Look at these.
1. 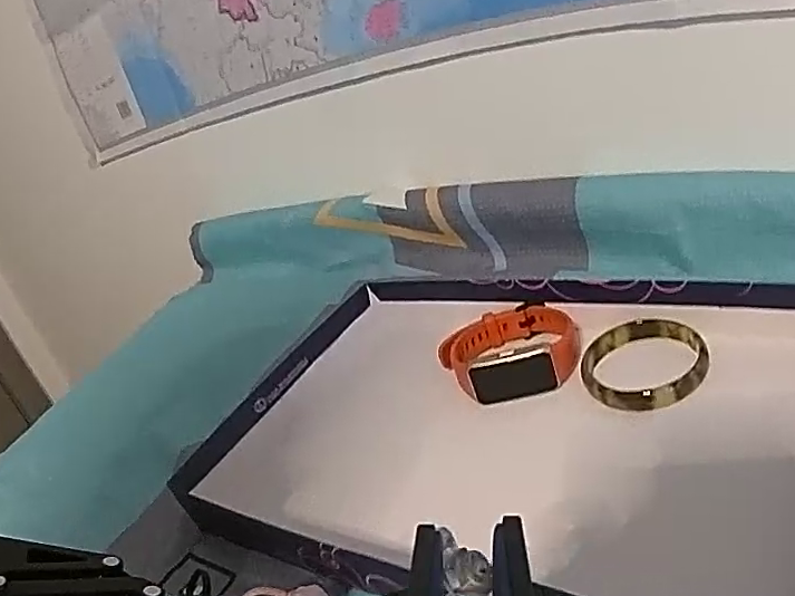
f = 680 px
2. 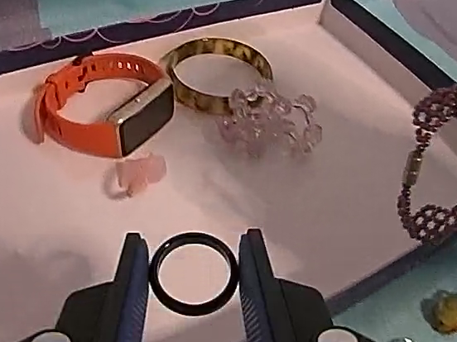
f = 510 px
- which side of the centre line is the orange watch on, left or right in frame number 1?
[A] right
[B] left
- A
